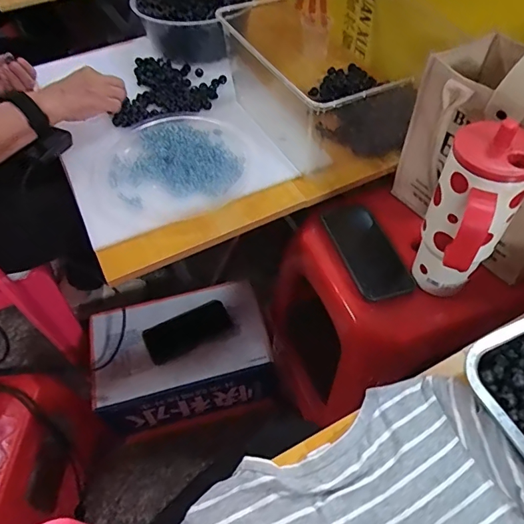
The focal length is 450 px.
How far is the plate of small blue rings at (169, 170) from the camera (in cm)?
68.9
